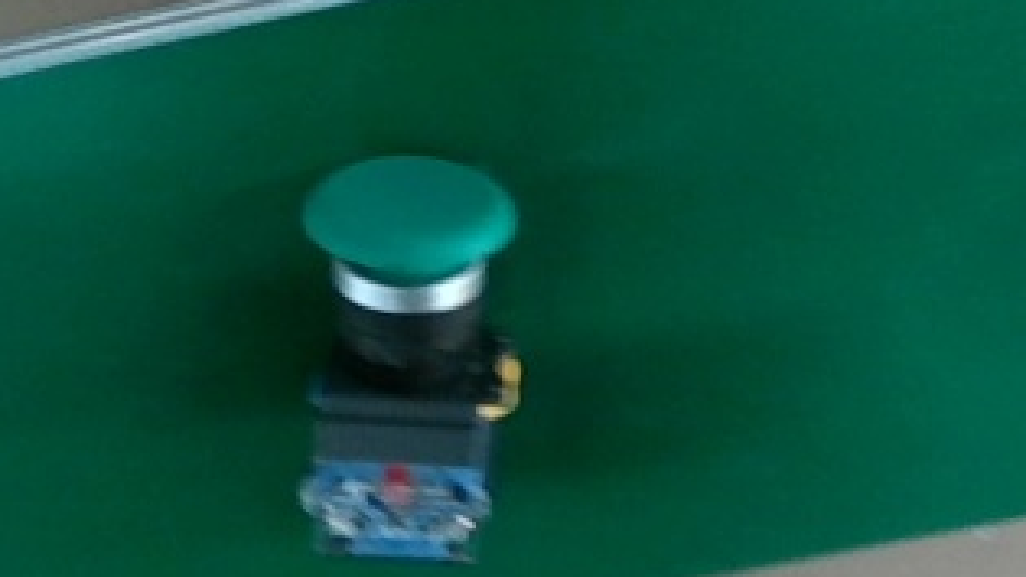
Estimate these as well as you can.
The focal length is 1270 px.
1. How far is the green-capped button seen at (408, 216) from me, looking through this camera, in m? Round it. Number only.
0.24
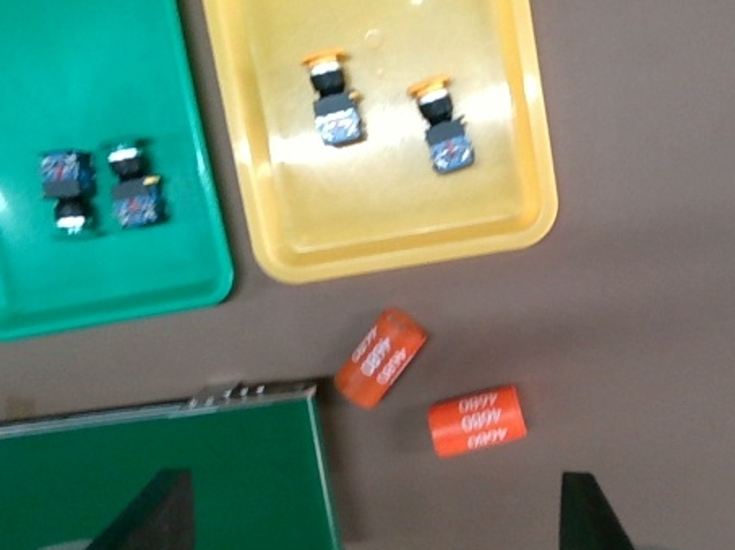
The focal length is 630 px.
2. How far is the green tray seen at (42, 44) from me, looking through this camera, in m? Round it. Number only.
0.56
